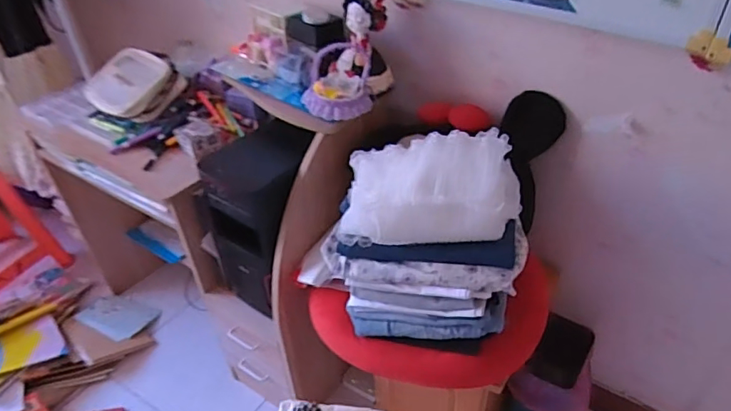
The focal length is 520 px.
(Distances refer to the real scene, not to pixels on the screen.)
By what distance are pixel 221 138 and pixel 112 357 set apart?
3.067ft

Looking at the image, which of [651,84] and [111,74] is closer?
[651,84]

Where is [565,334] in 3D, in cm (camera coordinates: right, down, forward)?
(57.8, 37.2, 143.7)

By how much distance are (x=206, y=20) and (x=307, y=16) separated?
0.543m

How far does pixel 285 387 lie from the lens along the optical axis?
4.901ft

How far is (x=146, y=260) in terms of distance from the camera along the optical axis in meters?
2.103

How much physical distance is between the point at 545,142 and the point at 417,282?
1.557 feet

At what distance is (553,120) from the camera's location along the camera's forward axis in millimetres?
1139

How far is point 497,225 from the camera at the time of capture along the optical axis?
923mm

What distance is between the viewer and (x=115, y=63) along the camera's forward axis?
5.058ft

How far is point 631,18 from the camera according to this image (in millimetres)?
926

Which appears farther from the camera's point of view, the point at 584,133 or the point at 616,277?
the point at 616,277

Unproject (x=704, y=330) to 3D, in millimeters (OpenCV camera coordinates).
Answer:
(821, 303, 1172)

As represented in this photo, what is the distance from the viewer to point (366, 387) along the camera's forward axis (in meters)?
1.668

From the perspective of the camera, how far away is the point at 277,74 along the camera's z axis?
1273 mm

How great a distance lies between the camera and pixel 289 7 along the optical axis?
139.8 centimetres

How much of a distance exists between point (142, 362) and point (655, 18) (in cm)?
178.8

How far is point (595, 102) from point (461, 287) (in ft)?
1.621

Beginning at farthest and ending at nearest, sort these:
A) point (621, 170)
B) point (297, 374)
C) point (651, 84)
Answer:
point (297, 374) → point (621, 170) → point (651, 84)

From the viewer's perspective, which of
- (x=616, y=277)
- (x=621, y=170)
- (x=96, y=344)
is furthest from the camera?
(x=96, y=344)

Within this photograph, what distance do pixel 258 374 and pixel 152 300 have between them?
2.536ft

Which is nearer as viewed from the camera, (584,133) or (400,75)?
(584,133)

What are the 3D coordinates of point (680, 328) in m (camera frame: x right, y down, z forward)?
(0.785, 0.306, 1.214)
